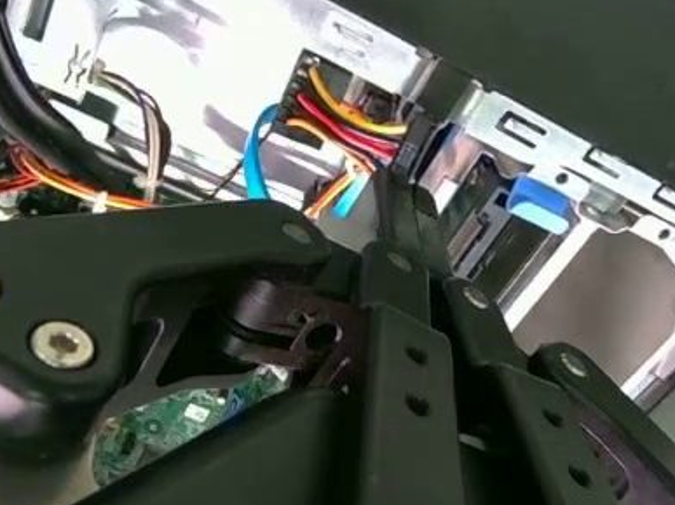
What's the camera's distance to the spot at pixel <142, 418>, in meters?
~0.423 m.
What's the camera's distance to the spot at pixel <184, 169>, in meters?
~0.353 m.
What's the camera's distance to the spot at pixel <457, 176>, in meters?
~0.195 m.
What's the camera's distance to the spot at pixel <54, 392>, in meters?
~0.066 m.
What's the camera's distance to the spot at pixel <184, 500>, in meters?
~0.066 m.
What's the camera's distance to the spot at pixel <473, 317>, in meters?
~0.121 m.
How far away does the spot at pixel <320, 199> sit from the point where this was shot, in meters?
~0.284 m.
What's the straight distance from the spot at pixel <320, 199> over to the spot at pixel <473, 317>, in meters?
~0.169 m.
